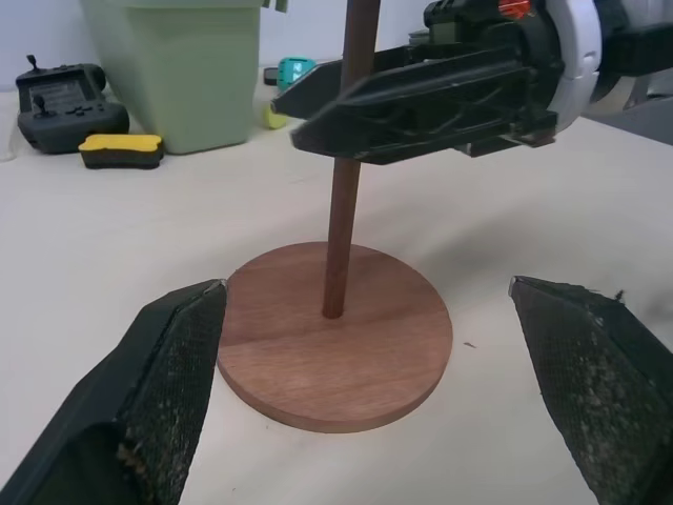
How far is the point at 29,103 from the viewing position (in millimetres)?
438

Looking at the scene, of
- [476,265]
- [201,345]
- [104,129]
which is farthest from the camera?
[104,129]

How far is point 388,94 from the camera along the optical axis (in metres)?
0.11

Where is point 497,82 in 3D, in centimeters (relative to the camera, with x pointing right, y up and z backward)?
(4.7, 5.0, -12.0)

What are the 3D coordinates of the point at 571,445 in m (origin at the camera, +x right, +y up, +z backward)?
(0.044, -0.036, -0.077)

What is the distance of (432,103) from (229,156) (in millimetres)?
346

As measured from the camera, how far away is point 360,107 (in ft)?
0.37

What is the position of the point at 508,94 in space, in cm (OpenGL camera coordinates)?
(5.2, 4.9, -12.5)

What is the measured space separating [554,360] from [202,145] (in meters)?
0.41

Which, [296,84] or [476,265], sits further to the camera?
[476,265]

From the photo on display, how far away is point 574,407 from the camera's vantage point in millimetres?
76

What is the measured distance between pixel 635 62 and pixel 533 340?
12.1 cm

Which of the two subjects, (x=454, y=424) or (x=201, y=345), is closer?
(x=201, y=345)

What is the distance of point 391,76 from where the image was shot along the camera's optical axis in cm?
11.6

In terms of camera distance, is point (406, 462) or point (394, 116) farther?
point (406, 462)

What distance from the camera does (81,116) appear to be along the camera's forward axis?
1.313 feet

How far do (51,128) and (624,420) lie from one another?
0.47 metres

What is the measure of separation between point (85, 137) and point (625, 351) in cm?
46.5

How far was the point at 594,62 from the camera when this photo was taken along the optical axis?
14.4 cm

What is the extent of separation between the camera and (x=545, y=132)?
144 millimetres

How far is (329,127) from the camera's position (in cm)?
11.5

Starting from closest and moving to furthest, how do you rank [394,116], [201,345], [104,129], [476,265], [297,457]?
[201,345]
[394,116]
[297,457]
[476,265]
[104,129]

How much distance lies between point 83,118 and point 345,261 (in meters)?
0.34
